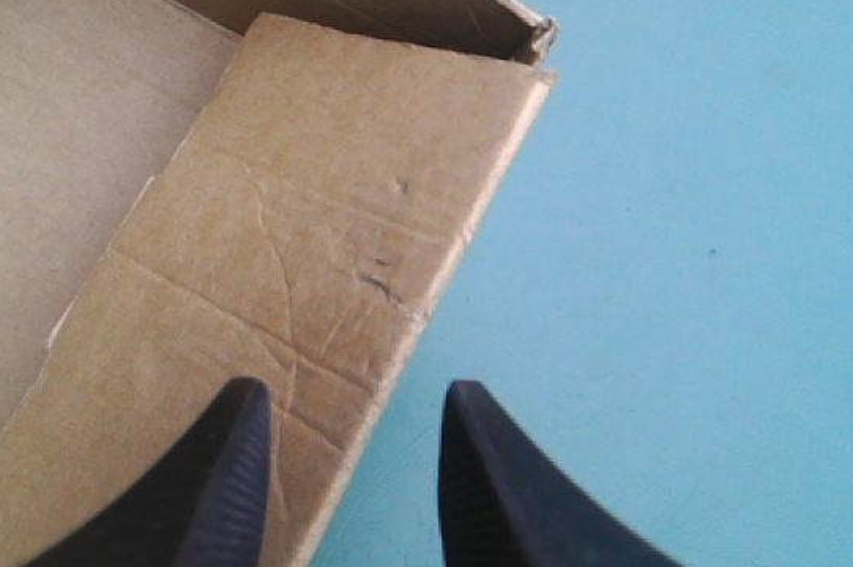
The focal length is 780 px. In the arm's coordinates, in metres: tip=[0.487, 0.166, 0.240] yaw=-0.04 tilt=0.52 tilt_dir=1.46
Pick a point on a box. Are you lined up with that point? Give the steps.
Box: pixel (13, 205)
Going straight down, the gripper lands at: (347, 421)
Error right in the image ~ -0.108 m
Error up in the image ~ 0.060 m
Image right, in the arm's axes = (cos(yaw), sin(yaw)) = (cos(-0.04), sin(-0.04)) = (0.999, -0.040)
Image up, in the arm's axes = (-sin(yaw), cos(yaw)) = (0.040, 0.999)
Move = error right * image right + error up * image up = -0.108 * (0.999, -0.040) + 0.060 * (0.040, 0.999) = (-0.105, 0.064) m
New position = tip + move = (0.487, 0.166) + (-0.105, 0.064) = (0.382, 0.230) m
Length of the move = sqrt((-0.105)**2 + 0.064**2) = 0.123 m
Lined up (within 0.02 m)? 0.123 >= 0.02, so no
